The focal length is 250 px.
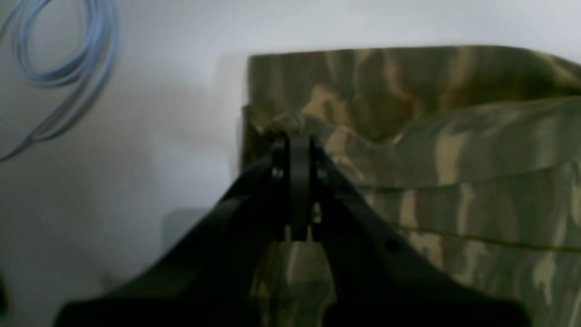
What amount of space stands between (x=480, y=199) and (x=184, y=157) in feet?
0.717

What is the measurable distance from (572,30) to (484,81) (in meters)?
0.076

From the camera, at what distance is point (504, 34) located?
0.179 metres

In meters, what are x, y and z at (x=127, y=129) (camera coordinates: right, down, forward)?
(-0.139, -0.031, 0.204)

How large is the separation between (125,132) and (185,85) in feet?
0.211

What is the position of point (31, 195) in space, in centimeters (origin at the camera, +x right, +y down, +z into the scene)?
(-22.9, 2.5, 20.9)

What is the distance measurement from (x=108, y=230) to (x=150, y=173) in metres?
0.058

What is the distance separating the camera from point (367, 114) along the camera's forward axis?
182 millimetres

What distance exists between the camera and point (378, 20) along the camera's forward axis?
0.618ft

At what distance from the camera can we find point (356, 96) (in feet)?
0.597

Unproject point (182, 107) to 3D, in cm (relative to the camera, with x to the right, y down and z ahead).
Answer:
(-9.2, -4.7, 20.0)

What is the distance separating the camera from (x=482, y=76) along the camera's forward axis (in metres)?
0.176

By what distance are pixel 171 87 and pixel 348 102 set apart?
0.472 ft

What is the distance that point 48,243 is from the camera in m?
0.205

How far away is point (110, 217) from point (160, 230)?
0.045 meters

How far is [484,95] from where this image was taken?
6.99 inches

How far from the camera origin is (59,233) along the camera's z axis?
20.5 centimetres

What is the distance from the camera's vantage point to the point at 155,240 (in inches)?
7.72
